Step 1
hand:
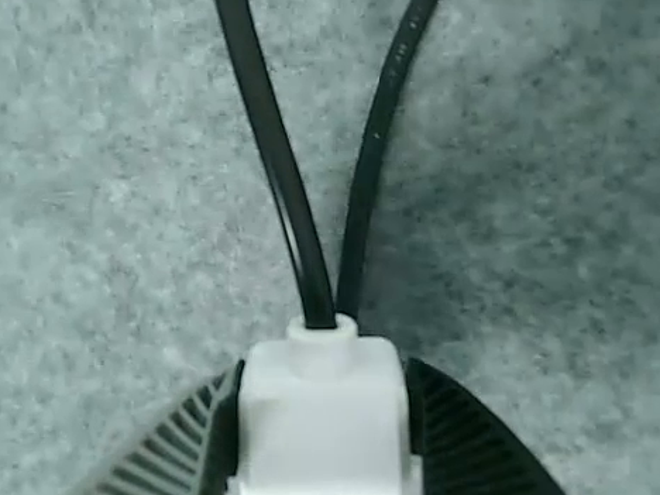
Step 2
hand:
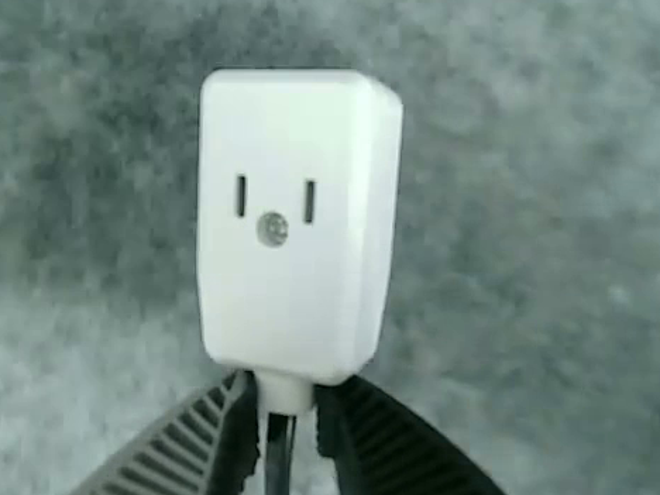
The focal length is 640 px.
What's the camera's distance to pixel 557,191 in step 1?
around 5.3 in
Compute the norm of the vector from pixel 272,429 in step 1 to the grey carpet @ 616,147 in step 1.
around 3.4 in
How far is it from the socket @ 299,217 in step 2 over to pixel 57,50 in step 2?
around 2.0 in
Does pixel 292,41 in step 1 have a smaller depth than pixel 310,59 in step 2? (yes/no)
no
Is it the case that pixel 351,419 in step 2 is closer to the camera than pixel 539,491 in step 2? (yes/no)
yes
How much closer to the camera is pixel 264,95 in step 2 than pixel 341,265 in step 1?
1.6 in
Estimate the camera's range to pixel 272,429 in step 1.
around 4.1 in
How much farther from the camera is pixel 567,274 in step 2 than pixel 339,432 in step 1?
2.0 in
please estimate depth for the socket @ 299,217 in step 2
around 4.2 in
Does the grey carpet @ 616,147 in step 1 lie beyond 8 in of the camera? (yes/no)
no
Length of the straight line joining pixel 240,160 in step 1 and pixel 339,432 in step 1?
around 3.0 in
